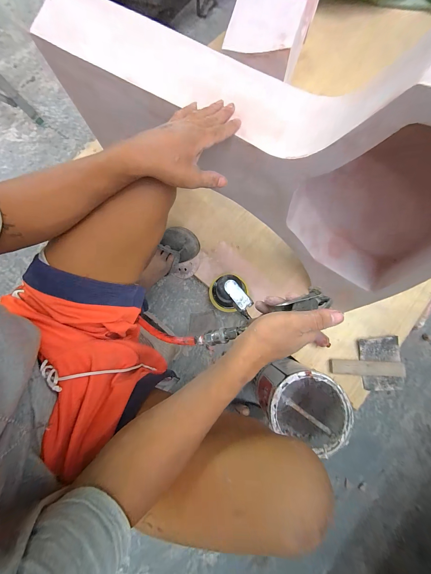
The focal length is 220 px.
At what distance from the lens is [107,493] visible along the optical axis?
0.771 feet

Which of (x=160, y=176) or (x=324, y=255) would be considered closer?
(x=160, y=176)

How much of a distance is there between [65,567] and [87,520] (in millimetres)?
33

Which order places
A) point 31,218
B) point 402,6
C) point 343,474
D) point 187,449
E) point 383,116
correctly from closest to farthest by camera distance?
point 383,116 → point 187,449 → point 31,218 → point 343,474 → point 402,6

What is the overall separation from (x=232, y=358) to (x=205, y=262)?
472 mm

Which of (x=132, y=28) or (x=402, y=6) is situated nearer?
(x=132, y=28)

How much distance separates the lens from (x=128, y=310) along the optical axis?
422mm

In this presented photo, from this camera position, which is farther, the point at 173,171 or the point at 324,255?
the point at 324,255

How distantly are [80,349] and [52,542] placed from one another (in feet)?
0.74

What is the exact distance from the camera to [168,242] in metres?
0.70

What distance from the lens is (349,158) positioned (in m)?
0.28

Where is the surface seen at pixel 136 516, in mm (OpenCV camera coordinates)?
(-85, 246, 240)

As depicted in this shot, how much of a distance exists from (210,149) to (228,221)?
15.21 inches

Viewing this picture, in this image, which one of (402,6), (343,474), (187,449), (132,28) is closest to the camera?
(187,449)

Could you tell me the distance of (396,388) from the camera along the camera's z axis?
0.64 m

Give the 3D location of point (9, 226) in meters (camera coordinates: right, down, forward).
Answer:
(-0.266, -0.078, 0.289)

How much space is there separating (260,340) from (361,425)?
63.0 centimetres

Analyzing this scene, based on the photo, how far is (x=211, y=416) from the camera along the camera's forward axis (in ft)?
0.87

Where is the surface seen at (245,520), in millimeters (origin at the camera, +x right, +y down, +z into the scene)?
(32, 251, 240)

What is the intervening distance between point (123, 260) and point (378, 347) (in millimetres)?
724

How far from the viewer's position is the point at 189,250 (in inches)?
26.46

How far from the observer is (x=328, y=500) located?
0.25m

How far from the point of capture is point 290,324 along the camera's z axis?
0.26m
